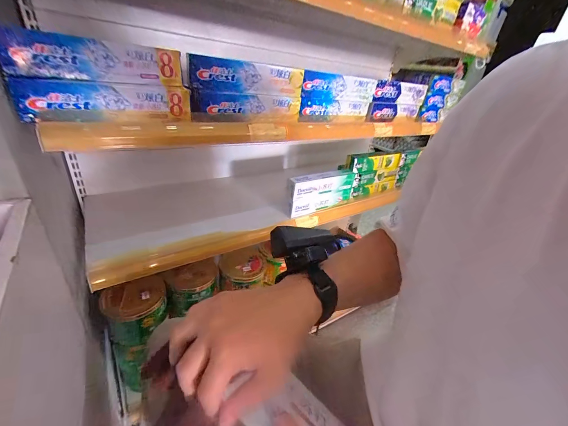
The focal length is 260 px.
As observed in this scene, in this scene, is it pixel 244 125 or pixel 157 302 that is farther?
pixel 157 302

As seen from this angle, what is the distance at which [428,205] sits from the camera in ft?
0.86

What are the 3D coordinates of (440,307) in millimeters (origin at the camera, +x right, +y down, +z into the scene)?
(149, 90, 248)

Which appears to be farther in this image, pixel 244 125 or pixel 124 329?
pixel 124 329

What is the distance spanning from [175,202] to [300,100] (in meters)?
0.58

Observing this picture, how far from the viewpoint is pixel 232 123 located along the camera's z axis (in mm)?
520

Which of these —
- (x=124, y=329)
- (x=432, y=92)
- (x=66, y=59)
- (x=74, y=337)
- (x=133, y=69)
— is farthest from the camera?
(x=432, y=92)

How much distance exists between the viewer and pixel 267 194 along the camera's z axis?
3.505ft

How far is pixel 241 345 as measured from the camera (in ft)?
0.70

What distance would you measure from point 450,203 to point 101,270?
596 millimetres

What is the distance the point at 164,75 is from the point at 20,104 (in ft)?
0.65

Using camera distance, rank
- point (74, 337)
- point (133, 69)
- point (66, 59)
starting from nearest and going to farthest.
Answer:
1. point (66, 59)
2. point (133, 69)
3. point (74, 337)

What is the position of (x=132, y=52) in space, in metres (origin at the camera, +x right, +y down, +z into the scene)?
(-0.239, -0.253, 0.408)

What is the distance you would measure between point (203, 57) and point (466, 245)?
48.8cm

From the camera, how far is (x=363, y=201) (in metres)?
0.90

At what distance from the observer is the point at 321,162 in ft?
3.93

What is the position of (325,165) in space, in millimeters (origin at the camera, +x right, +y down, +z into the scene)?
(195, -221, 1213)

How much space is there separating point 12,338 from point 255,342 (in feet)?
1.67

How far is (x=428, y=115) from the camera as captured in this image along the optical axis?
88.8cm

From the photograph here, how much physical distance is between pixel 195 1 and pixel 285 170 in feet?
2.08

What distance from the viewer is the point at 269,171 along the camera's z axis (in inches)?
41.43

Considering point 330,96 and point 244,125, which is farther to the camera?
point 330,96

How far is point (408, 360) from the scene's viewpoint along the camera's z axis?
27.0cm
